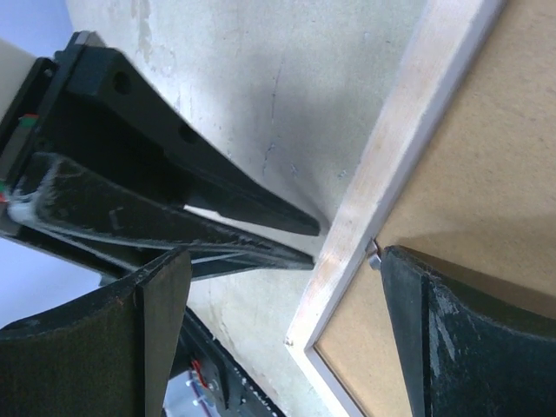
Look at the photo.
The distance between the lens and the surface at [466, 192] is 4.6 inches.
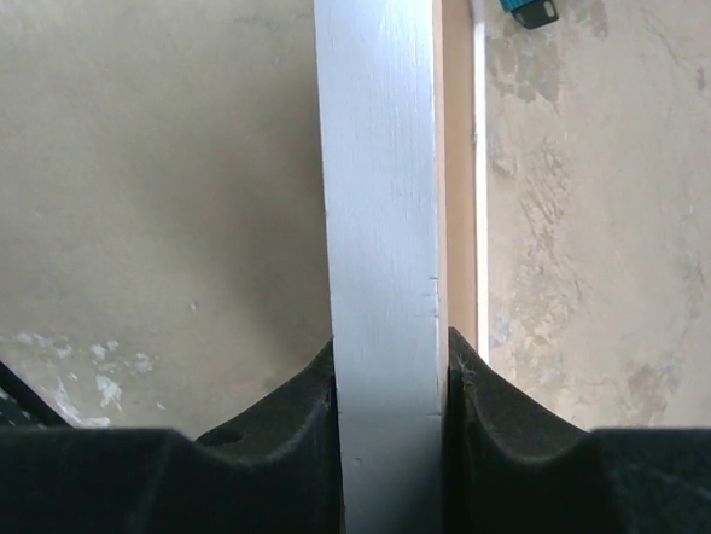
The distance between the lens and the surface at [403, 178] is 3.8 inches.
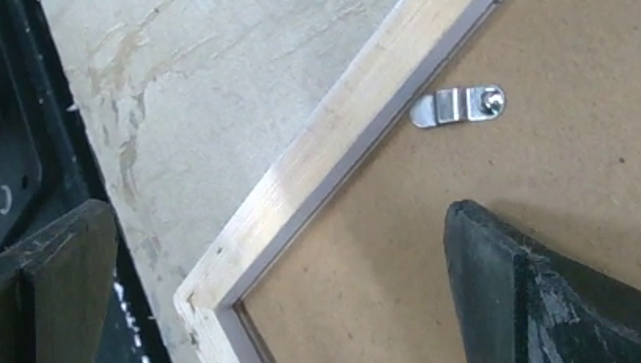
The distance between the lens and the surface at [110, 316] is 10.4 inches.
